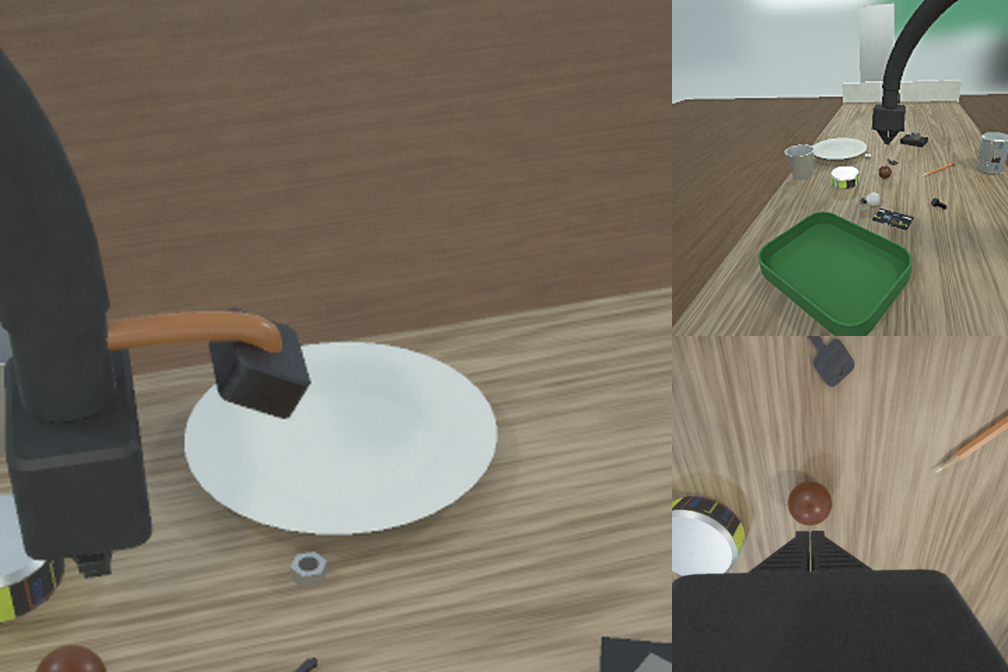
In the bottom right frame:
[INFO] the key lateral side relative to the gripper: right
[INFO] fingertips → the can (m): 0.136
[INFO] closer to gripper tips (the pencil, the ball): ball
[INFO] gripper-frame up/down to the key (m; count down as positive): -0.086
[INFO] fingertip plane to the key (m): 0.097
